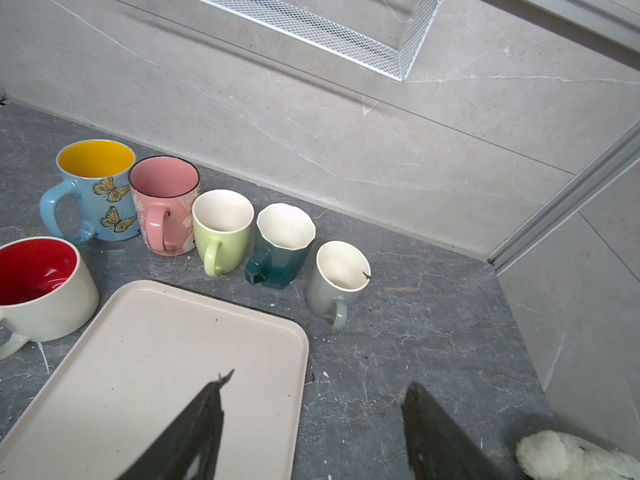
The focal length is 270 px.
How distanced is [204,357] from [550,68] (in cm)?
65.8

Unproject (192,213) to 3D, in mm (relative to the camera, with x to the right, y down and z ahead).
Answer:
(-170, -33, 357)

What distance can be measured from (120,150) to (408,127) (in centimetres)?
47.9

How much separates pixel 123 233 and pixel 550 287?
0.785 metres

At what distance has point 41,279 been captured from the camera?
0.317 metres

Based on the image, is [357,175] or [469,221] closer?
[357,175]

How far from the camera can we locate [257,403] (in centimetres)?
33.1

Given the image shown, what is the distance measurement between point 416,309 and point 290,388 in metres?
0.275

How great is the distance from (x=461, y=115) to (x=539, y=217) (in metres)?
0.289

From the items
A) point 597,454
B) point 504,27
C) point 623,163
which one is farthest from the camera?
point 623,163

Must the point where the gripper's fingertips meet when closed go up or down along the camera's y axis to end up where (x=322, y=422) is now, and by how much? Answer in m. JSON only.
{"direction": "down", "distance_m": 0.165}

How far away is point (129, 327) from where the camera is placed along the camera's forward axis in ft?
1.117

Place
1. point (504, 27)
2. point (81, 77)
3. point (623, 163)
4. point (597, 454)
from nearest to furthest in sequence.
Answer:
1. point (597, 454)
2. point (504, 27)
3. point (623, 163)
4. point (81, 77)

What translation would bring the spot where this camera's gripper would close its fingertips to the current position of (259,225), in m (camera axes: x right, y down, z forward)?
(-0.084, -0.070, 0.275)

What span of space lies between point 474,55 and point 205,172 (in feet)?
1.729

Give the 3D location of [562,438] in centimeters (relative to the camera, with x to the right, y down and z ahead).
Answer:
(31.8, 24.3, 35.6)

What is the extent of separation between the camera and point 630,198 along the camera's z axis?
1.535 feet

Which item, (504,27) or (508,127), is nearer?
(504,27)

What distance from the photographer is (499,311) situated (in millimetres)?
574

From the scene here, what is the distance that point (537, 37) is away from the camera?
16.22 inches

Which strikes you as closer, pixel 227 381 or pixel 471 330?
pixel 227 381

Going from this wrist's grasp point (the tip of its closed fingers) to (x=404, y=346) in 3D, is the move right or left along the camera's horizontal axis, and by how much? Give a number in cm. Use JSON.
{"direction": "right", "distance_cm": 14.0}

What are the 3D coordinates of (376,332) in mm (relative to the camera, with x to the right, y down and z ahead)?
(94, 144, 449)

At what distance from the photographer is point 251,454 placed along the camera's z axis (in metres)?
0.297

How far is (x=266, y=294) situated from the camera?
1.419ft

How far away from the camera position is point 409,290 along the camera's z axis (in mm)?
533

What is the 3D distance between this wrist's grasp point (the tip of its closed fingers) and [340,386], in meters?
0.315
